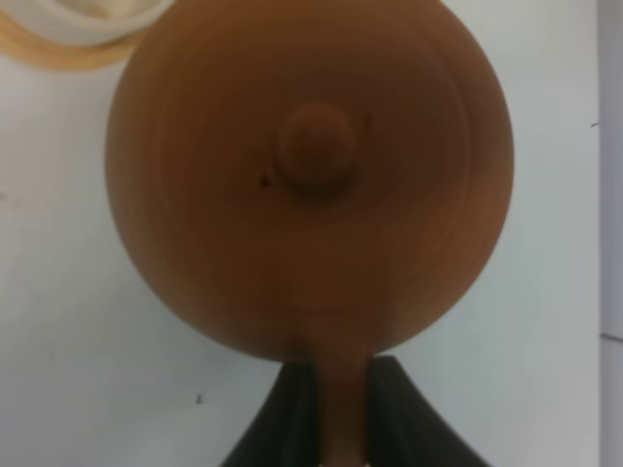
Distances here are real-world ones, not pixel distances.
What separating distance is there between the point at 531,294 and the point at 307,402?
33.2cm

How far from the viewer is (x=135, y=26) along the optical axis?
201 millimetres

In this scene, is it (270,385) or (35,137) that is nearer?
(35,137)

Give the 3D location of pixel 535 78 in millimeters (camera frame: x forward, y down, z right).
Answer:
(369, -99, 141)

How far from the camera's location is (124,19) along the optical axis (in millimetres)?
199

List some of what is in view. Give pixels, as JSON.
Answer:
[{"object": "brown teapot", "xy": [310, 175]}]

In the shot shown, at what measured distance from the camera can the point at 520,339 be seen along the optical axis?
0.394 metres

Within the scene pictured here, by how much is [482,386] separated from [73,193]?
0.907 feet

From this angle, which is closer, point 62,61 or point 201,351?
point 62,61

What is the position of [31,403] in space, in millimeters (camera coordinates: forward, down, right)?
(201, 56, -94)

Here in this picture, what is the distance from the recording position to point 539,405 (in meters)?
0.422

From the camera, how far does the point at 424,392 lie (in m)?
0.334

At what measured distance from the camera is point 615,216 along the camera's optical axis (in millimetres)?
443

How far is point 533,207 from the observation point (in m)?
0.382

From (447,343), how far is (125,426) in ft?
0.626

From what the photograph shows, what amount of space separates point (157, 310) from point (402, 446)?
16.0 centimetres

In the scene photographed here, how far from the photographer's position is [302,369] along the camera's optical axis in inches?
4.30

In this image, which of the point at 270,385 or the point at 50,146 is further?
the point at 270,385
